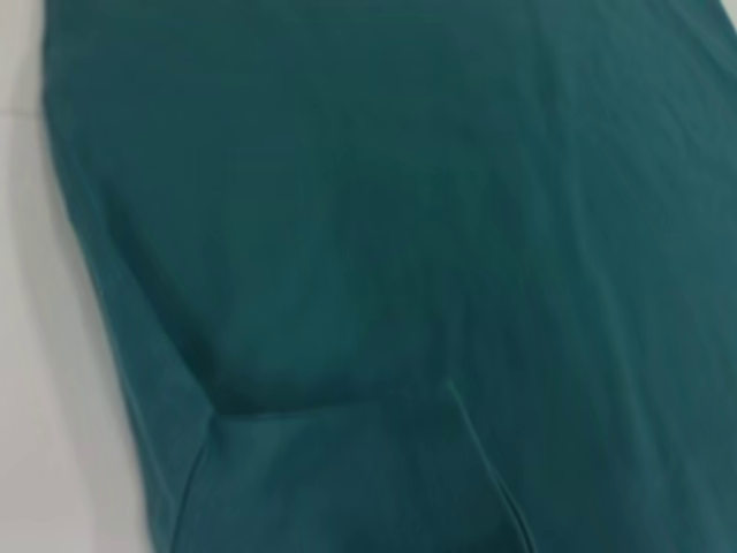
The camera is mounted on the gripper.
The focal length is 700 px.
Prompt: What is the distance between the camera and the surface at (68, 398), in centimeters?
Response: 24.1

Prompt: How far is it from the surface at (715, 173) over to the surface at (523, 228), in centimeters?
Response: 17.9

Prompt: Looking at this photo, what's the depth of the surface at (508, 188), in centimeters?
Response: 37.8

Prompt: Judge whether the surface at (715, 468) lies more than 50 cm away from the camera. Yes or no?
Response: No

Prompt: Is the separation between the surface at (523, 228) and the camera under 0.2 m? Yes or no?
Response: No

